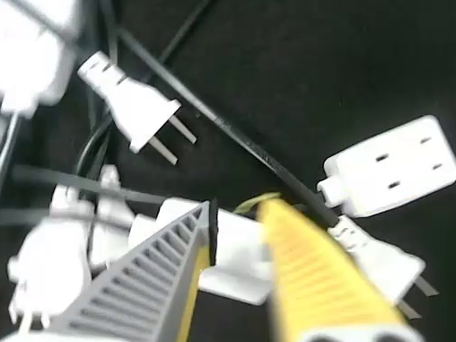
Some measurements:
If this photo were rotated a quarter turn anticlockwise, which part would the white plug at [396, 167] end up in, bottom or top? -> top
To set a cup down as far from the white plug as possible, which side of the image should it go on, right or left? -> left
